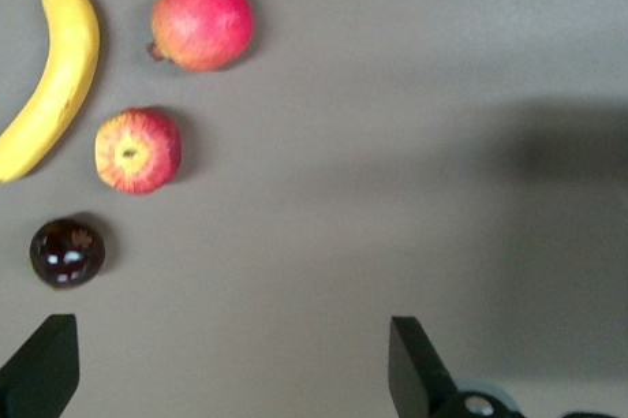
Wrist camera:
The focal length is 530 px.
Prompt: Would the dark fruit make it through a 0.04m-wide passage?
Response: no

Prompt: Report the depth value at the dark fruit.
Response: 0.433m

